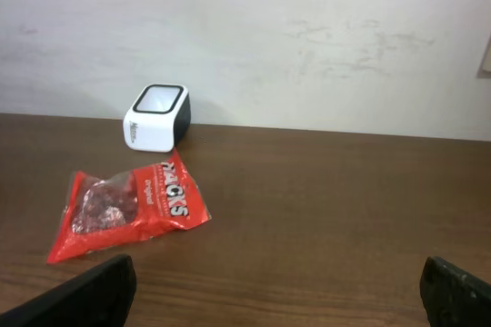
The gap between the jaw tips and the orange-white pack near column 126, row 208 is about 11.5 inches.
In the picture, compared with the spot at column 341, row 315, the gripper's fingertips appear higher.
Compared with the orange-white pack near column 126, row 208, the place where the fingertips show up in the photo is lower.
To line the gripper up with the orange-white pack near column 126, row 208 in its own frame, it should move 6.7 inches to the left and 4.5 inches down.
